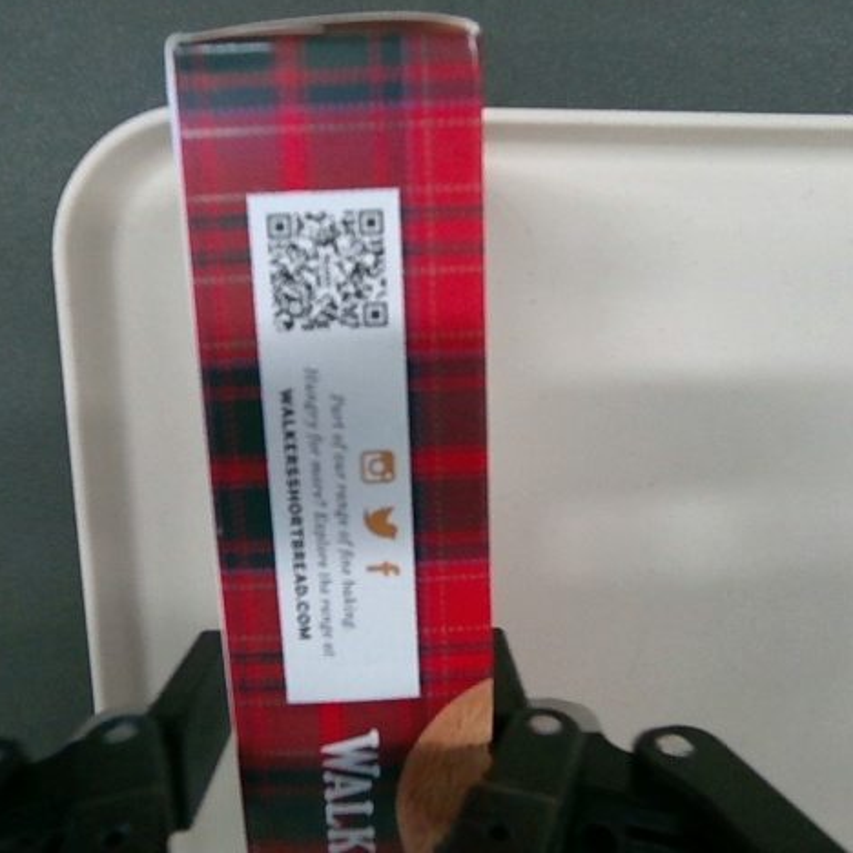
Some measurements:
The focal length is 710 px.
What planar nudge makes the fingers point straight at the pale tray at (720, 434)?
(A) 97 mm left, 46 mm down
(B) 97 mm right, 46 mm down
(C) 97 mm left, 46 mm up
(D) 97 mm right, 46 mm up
(D)
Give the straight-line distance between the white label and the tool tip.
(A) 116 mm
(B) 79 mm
(B)
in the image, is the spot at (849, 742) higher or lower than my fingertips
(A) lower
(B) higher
(A)
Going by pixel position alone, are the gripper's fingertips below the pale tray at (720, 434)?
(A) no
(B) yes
(B)
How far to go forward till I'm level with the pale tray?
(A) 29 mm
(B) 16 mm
(A)
